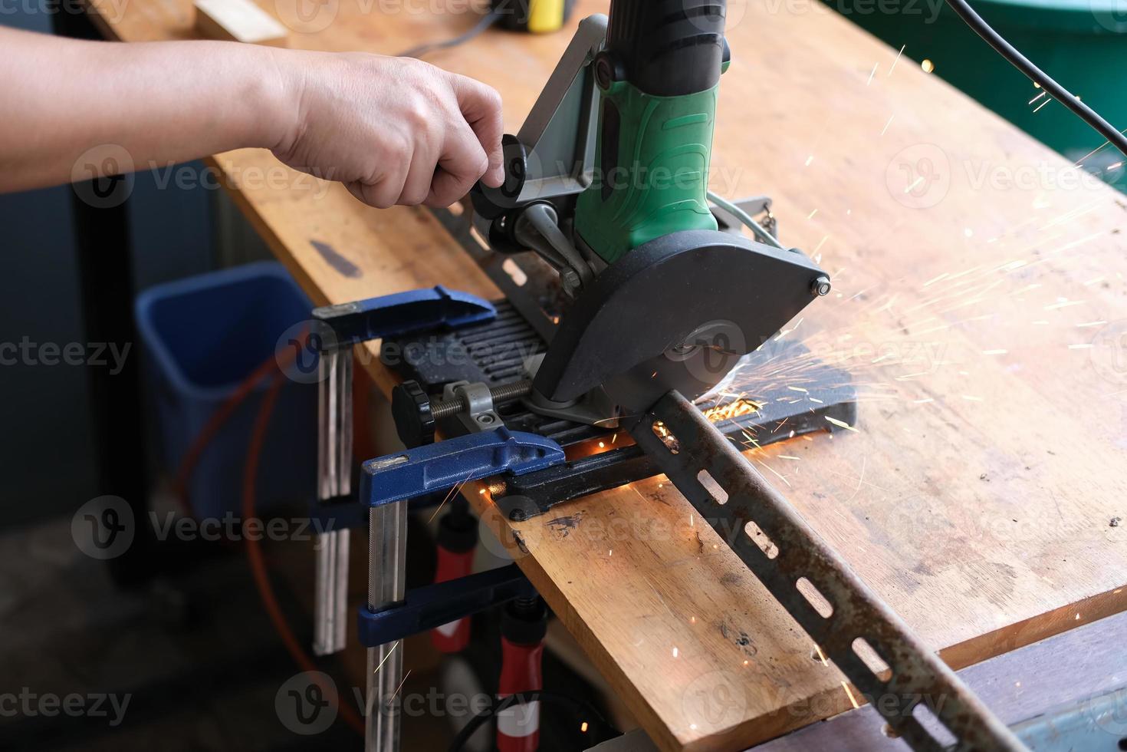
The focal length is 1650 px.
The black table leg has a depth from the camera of 5.0 feet.
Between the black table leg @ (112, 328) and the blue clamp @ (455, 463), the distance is 2.2 feet.
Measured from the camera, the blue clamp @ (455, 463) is 3.2 feet away.
